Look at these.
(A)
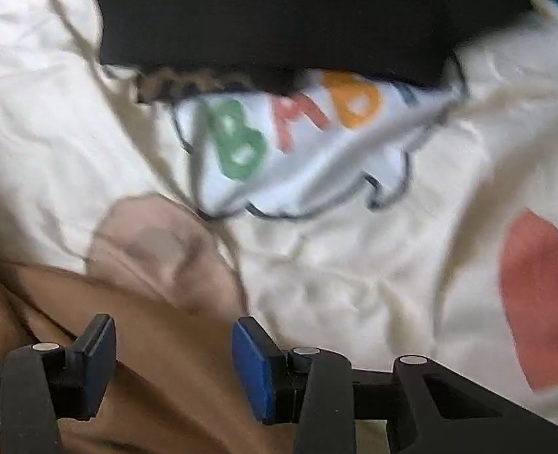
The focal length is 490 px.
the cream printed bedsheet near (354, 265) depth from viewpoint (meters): 0.248
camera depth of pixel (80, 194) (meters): 0.277
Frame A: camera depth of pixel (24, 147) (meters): 0.295
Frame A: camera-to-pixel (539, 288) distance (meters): 0.217
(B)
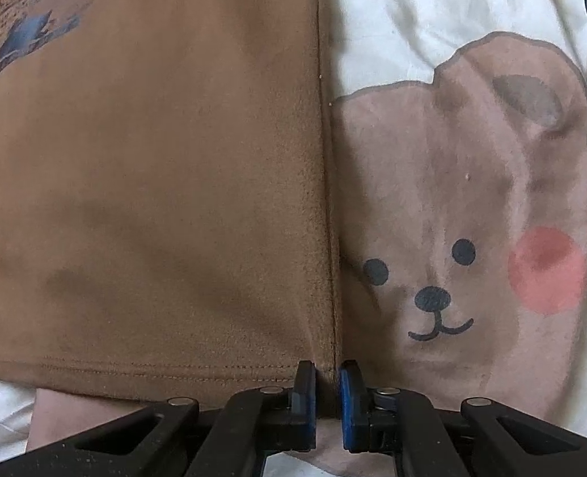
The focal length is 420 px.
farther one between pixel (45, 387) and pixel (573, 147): pixel (45, 387)
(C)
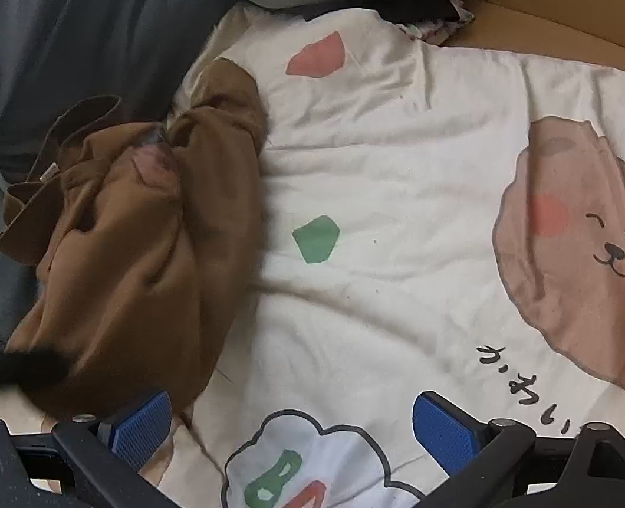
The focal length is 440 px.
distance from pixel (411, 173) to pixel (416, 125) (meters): 0.061
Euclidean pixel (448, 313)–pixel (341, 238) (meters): 0.114
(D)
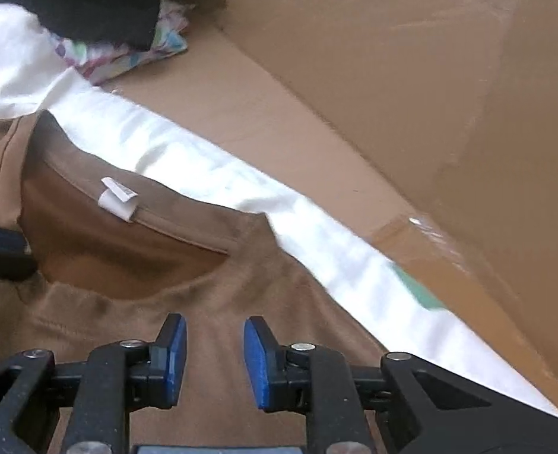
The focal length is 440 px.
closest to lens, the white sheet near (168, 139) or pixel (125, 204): pixel (125, 204)
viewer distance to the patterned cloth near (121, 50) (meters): 0.376
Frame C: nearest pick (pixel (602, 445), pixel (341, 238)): pixel (602, 445)
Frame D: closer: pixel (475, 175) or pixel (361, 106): pixel (475, 175)
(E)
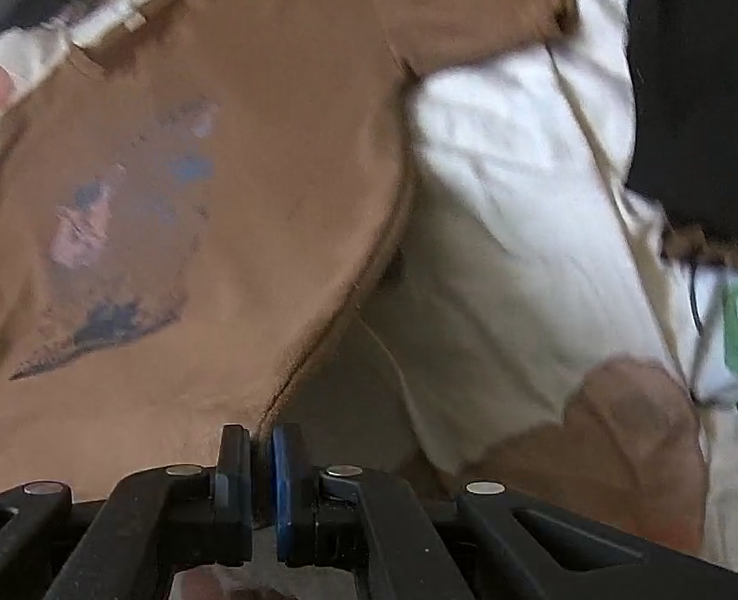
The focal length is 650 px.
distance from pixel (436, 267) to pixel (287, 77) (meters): 0.225
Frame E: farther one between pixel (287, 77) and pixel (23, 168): pixel (23, 168)
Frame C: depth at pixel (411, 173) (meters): 0.365
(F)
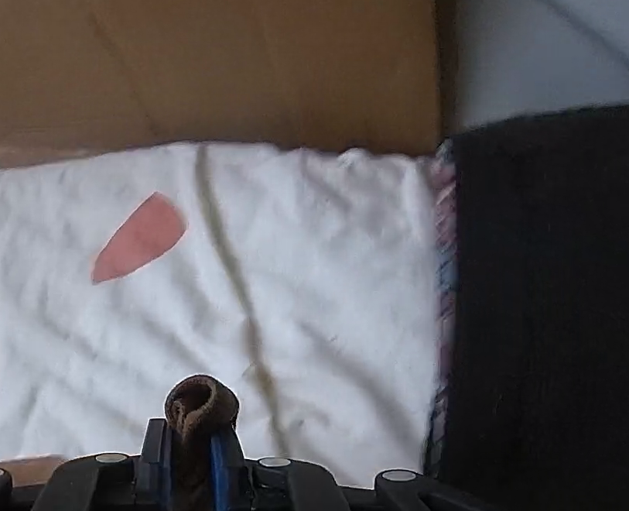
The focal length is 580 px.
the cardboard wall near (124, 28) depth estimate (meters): 0.360
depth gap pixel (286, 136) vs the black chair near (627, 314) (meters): 0.229
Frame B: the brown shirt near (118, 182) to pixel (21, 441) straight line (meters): 0.204
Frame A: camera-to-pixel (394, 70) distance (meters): 0.256
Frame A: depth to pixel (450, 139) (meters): 0.251
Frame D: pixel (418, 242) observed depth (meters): 0.284
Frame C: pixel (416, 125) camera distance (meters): 0.393
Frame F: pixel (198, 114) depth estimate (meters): 0.418
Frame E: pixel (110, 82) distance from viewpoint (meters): 0.647
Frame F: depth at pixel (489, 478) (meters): 0.172
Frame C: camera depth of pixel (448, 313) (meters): 0.284
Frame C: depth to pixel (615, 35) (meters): 0.386
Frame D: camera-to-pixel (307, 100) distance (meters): 0.371
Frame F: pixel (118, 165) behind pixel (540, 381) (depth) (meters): 0.250
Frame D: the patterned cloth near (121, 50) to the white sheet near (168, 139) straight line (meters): 0.150
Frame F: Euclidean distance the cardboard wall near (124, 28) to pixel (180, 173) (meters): 0.114
